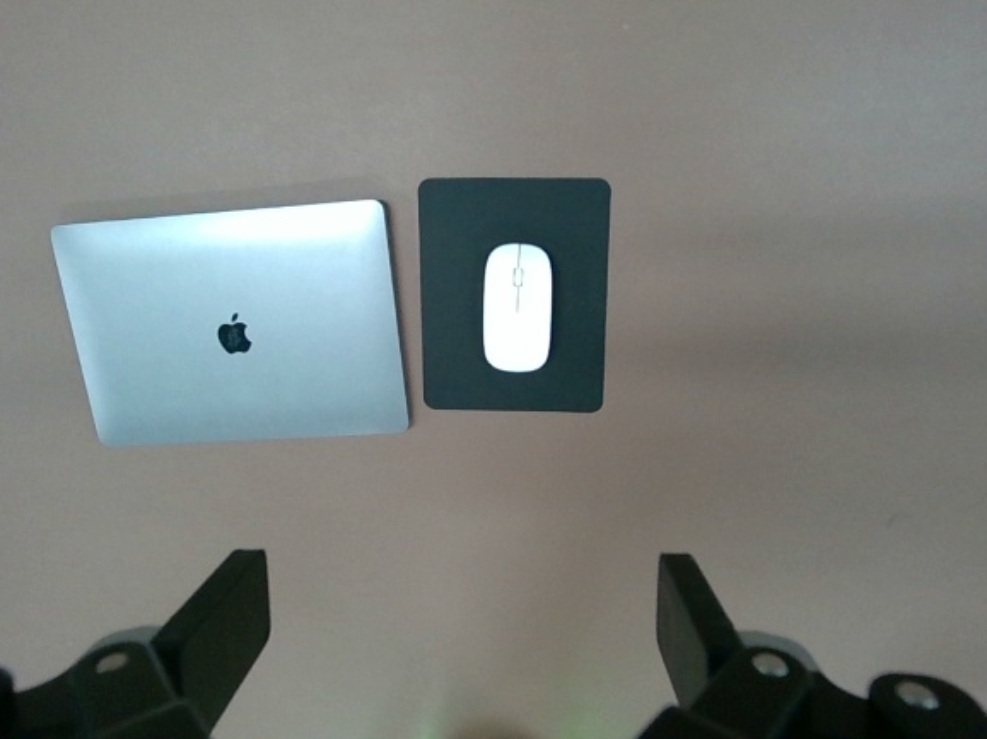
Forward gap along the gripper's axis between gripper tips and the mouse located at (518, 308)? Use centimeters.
40.4 cm
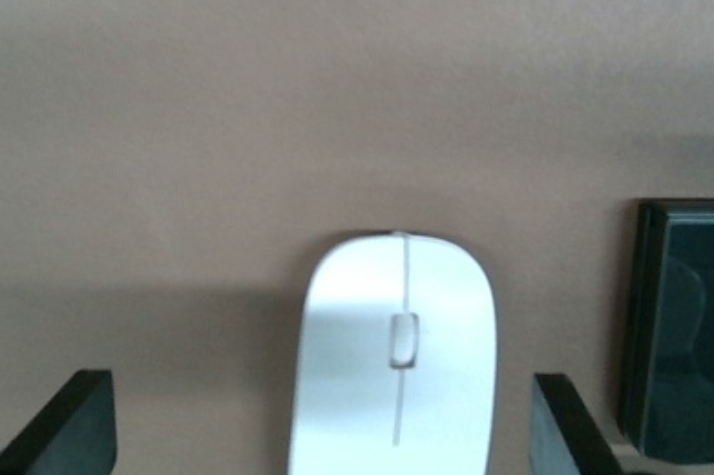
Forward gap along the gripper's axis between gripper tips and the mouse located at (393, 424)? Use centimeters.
2.6 cm
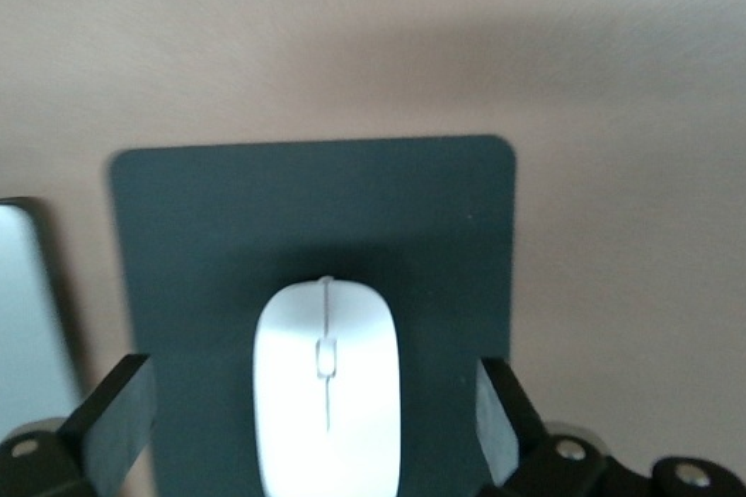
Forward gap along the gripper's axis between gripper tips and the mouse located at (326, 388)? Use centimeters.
4.8 cm
